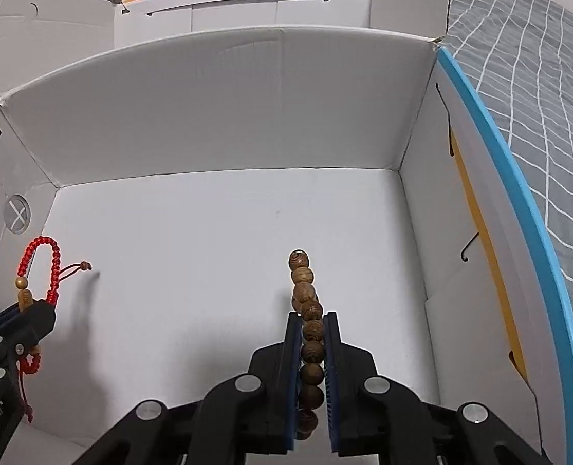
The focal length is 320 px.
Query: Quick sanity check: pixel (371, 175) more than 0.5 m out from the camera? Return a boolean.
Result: False
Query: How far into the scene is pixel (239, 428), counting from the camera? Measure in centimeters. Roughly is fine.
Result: Roughly 6 cm from the viewpoint.
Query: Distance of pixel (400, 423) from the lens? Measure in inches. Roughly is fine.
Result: I'd estimate 2 in.
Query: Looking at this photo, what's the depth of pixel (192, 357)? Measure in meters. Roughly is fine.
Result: About 0.18 m.
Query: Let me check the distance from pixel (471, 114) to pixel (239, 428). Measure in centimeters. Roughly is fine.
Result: Roughly 15 cm in a straight line.
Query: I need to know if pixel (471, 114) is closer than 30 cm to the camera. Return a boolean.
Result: True
